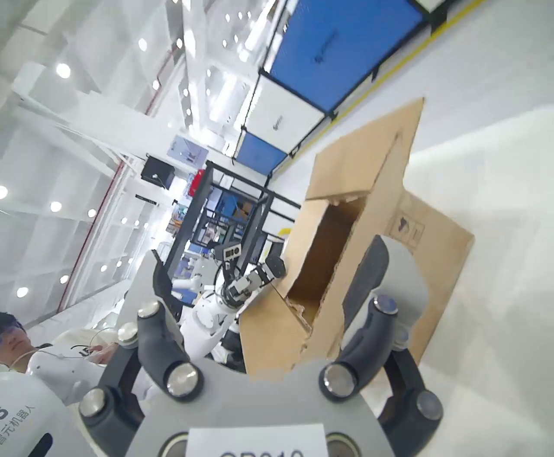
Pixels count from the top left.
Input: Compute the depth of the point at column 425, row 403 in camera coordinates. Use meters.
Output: I'd estimate 0.064 meters.
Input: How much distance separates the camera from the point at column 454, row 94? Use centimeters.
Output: Close to 114.7 centimeters.
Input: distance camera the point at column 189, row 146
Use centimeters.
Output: Somewhere near 387.2 centimeters.
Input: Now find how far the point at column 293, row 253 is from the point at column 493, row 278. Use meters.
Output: About 0.342 meters, straight-line.
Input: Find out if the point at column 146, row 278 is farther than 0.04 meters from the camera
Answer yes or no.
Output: Yes.
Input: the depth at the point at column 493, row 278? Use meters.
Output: The camera is 0.253 meters from the point at column 493, row 278.
